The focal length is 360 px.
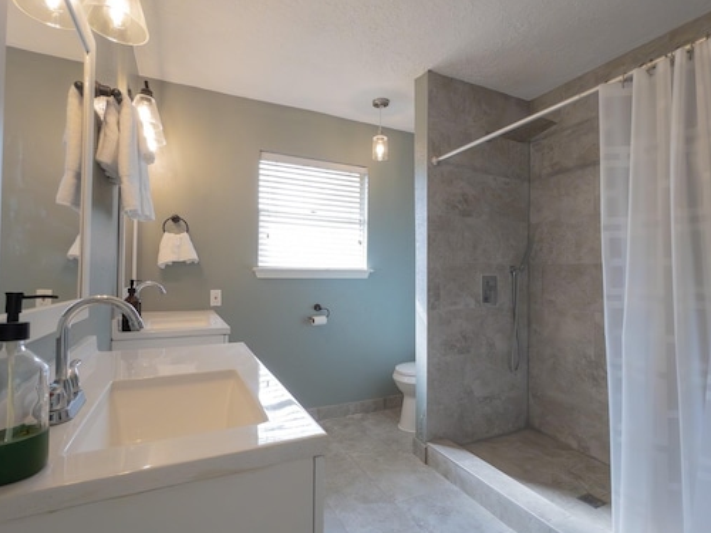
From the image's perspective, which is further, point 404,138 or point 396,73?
point 404,138

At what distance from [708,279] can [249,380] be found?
1466mm

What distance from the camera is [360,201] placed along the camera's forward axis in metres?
2.95

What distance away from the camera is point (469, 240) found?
232 cm

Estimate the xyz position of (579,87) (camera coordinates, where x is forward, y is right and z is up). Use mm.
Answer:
(2266, 1415, 1122)

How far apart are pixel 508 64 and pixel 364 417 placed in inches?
102

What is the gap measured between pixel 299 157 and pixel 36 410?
2417 mm

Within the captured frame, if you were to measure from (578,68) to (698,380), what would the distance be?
1.91 meters

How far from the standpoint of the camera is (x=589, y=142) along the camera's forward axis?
7.09ft

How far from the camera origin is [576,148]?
2238 mm

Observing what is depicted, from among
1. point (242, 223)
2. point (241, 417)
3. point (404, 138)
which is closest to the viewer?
point (241, 417)

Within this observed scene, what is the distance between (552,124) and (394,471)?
91.7 inches

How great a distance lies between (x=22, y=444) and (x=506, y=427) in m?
2.55

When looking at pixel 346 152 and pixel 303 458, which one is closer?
pixel 303 458

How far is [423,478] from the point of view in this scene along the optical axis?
1.97m

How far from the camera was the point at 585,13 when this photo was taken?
68.8 inches

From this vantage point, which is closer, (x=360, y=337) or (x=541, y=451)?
(x=541, y=451)

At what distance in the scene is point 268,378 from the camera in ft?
3.26

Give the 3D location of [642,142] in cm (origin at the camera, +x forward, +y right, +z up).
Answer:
(131, 106, 45)

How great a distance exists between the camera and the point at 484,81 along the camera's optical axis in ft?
7.75

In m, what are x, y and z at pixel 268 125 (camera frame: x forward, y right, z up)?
(2.68, -0.61, 1.00)

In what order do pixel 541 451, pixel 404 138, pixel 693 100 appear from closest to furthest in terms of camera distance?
pixel 693 100 < pixel 541 451 < pixel 404 138

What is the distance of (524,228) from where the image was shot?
2509 mm
